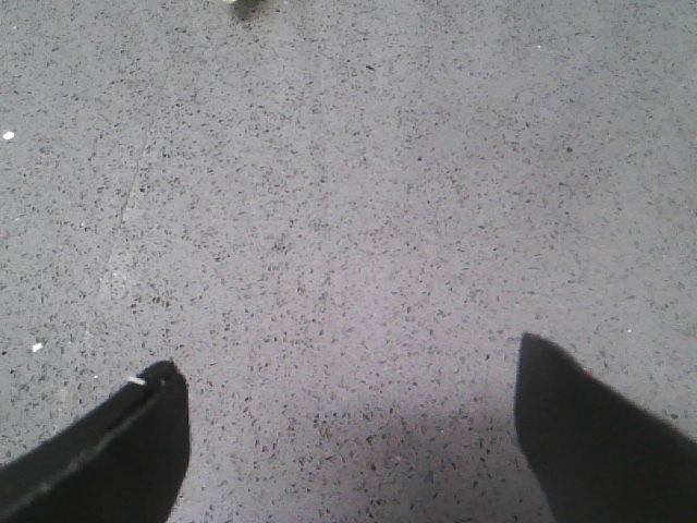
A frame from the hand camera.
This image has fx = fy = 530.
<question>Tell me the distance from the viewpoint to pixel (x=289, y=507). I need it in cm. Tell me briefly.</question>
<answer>Looks like 21.6cm.</answer>
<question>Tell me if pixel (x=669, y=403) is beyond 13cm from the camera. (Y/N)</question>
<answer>Y</answer>
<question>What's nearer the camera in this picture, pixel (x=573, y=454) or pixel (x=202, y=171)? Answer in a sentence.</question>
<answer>I'd say pixel (x=573, y=454).</answer>
